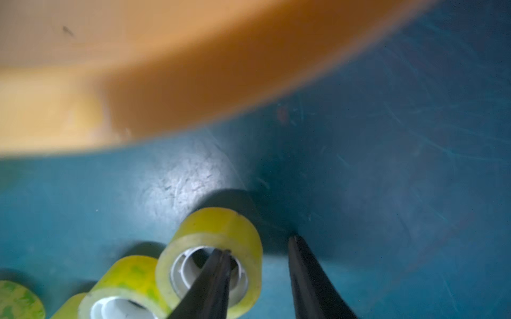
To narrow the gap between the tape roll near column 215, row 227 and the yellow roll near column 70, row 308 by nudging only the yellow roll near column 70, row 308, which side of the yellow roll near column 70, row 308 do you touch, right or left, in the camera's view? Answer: Left
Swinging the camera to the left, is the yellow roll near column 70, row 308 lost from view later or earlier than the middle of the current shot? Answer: Later
